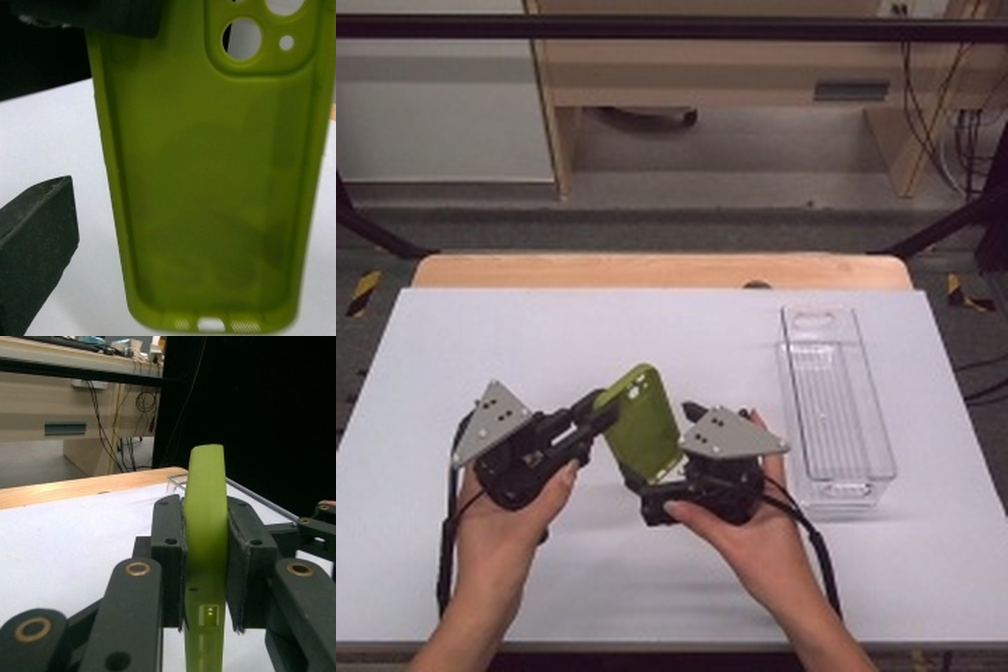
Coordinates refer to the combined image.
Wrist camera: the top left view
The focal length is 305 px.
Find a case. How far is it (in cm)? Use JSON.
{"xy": [209, 161], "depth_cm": 9.7}
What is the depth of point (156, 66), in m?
0.086
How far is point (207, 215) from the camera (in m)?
0.105
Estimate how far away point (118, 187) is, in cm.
9.9
